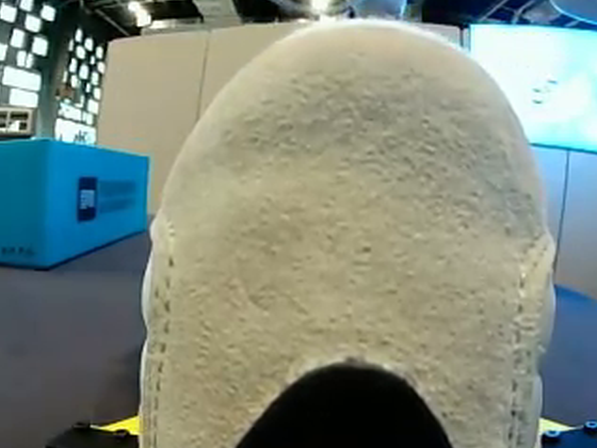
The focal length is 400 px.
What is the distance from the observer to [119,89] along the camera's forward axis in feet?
8.192

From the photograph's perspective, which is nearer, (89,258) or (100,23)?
(89,258)

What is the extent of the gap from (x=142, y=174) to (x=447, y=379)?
0.706m

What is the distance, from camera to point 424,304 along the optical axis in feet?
0.198

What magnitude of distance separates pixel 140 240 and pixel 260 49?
209.4cm

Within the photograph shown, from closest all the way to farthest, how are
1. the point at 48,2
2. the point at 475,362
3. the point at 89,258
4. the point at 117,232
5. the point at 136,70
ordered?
1. the point at 475,362
2. the point at 89,258
3. the point at 117,232
4. the point at 136,70
5. the point at 48,2

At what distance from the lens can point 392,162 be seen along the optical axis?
2.56 inches

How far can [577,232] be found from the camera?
2121 millimetres

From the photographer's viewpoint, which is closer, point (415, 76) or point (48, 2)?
point (415, 76)

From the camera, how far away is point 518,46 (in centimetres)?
166.5

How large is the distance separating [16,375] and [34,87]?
22.135 ft

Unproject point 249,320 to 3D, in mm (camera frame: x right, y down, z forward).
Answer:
(-8, 16, 64)

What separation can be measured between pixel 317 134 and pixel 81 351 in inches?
8.34

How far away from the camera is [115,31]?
19.490 ft

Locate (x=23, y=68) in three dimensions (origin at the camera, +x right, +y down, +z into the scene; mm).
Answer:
(-4330, -2482, 4781)

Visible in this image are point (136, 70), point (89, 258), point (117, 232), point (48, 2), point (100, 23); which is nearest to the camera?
point (89, 258)

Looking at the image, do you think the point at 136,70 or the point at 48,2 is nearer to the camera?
the point at 136,70

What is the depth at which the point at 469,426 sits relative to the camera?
0.055 meters

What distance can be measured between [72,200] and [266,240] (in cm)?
45.1

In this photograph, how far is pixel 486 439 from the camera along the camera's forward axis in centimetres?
5.5

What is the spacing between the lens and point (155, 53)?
2.452 metres

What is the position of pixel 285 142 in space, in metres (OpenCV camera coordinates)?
(-0.002, -0.014, 0.069)

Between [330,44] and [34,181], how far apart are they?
1.345ft
